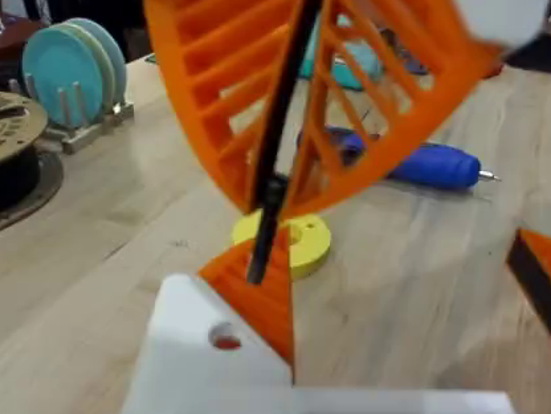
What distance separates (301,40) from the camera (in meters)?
0.133

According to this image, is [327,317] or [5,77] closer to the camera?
[327,317]

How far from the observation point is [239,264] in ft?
0.447

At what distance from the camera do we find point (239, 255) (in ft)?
0.470

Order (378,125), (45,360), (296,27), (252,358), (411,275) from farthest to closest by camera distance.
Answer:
(378,125), (411,275), (45,360), (296,27), (252,358)

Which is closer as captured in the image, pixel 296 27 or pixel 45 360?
pixel 296 27

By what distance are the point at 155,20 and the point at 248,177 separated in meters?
0.051

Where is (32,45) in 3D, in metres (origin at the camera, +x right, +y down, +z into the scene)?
(-0.288, -0.191, 0.585)

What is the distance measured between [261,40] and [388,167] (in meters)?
0.049

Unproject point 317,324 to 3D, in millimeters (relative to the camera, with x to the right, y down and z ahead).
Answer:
(32, 90, 367)

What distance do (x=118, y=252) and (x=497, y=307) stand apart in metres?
0.325

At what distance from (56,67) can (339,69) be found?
400 millimetres

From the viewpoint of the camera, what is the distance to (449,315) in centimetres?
37.7

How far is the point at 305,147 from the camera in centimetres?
12.8

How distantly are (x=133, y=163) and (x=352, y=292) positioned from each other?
304 mm

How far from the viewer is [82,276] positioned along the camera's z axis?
407mm

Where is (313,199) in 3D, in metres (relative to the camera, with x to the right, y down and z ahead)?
(0.010, -0.002, 0.130)

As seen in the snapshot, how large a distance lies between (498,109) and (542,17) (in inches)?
26.60

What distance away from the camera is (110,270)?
1.358 feet

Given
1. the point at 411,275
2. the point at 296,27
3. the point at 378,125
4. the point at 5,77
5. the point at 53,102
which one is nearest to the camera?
the point at 296,27

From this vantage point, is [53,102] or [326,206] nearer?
[326,206]

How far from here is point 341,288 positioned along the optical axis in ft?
1.313

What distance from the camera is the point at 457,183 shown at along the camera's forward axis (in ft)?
1.659
